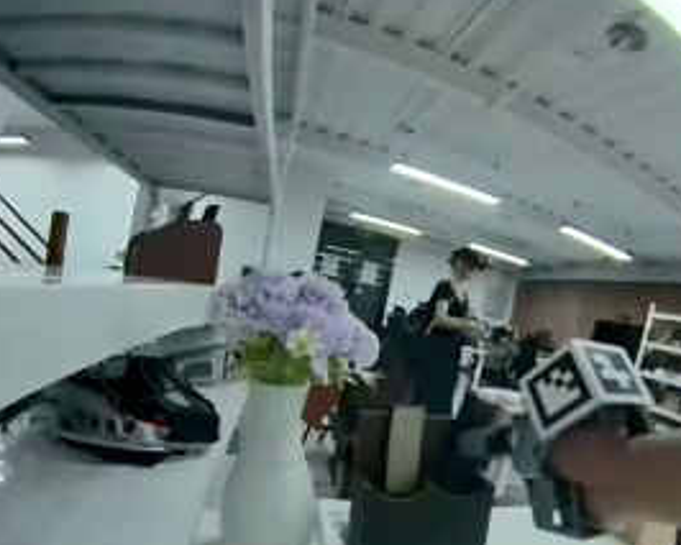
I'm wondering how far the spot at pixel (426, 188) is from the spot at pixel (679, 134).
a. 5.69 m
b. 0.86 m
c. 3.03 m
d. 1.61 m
c. 3.03 m
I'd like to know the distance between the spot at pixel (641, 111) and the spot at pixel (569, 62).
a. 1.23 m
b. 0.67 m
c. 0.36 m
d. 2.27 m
b. 0.67 m
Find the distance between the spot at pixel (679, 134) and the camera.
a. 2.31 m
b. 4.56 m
a. 2.31 m
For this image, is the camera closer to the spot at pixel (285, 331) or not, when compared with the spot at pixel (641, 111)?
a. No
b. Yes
b. Yes
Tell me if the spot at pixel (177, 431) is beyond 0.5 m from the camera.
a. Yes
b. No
a. Yes
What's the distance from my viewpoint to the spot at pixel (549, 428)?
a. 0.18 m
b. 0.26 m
b. 0.26 m
